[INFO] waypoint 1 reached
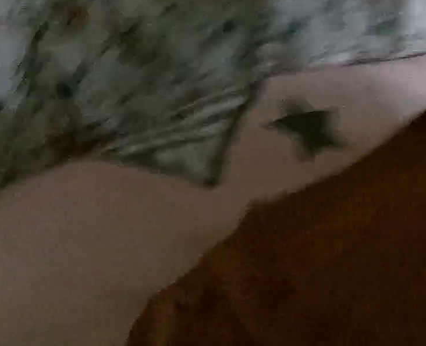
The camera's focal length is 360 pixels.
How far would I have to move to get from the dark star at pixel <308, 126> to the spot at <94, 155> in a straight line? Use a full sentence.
Going straight from the dark star at pixel <308, 126> to the spot at <94, 155> covers 12.3 cm.

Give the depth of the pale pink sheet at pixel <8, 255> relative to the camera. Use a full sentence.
The distance from the camera to the pale pink sheet at pixel <8, 255> is 15.8 cm.

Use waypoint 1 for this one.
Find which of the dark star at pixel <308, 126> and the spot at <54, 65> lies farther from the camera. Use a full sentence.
Between the dark star at pixel <308, 126> and the spot at <54, 65>, the greater distance from the camera belongs to the dark star at pixel <308, 126>.

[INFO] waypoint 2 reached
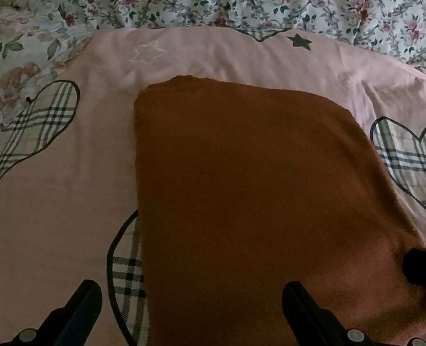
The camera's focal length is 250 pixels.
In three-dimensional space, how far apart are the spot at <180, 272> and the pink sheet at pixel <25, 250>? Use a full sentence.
The pink sheet at pixel <25, 250> lies at a distance from the spot at <180, 272> of about 17.6 cm.

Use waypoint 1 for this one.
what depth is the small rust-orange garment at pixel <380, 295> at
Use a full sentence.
The range from the camera to the small rust-orange garment at pixel <380, 295> is 13.1 cm.

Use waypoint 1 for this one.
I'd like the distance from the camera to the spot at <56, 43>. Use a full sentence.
The camera's distance to the spot at <56, 43> comes out to 16.2 cm.

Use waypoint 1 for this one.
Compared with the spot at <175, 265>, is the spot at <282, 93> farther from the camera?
Yep.

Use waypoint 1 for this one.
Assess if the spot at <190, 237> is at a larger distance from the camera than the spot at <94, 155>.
Nope.

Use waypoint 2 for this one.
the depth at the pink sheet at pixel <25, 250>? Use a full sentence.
The depth of the pink sheet at pixel <25, 250> is 20.0 cm.

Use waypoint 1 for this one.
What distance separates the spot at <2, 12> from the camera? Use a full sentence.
The spot at <2, 12> appears at a camera distance of 13.5 cm.

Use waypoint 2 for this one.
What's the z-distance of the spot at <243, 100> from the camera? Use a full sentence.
The depth of the spot at <243, 100> is 26.0 cm.

